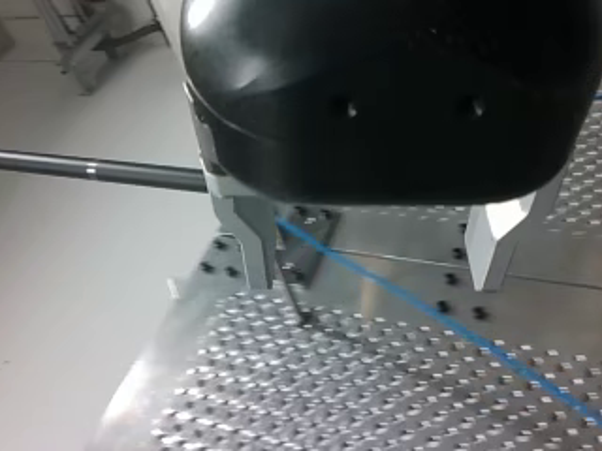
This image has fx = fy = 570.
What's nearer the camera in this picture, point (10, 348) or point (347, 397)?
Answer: Point (347, 397)
